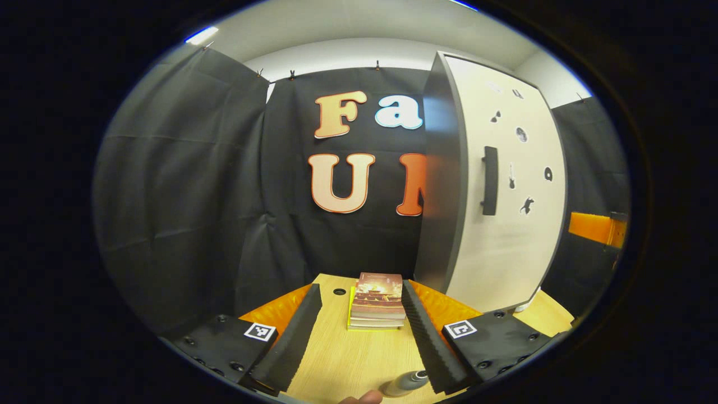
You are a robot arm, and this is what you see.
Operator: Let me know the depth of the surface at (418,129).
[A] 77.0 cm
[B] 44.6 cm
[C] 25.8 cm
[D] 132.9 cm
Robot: A
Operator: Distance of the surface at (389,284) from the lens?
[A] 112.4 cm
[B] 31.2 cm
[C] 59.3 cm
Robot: C
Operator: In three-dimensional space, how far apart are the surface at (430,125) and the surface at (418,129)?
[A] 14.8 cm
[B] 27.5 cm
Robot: B
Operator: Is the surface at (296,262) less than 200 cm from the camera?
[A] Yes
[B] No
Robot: A
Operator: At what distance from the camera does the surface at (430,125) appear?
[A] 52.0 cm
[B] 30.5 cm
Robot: A
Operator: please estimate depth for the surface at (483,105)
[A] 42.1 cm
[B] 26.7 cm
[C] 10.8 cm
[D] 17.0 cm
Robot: B
